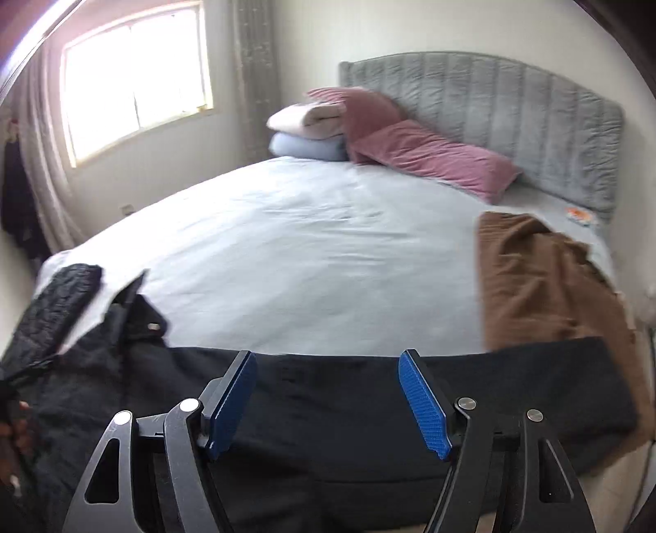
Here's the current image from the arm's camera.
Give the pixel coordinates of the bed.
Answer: [308, 254]
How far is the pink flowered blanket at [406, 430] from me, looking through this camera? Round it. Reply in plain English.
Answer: I don't see a pink flowered blanket.
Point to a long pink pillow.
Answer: [435, 160]
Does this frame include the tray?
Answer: no
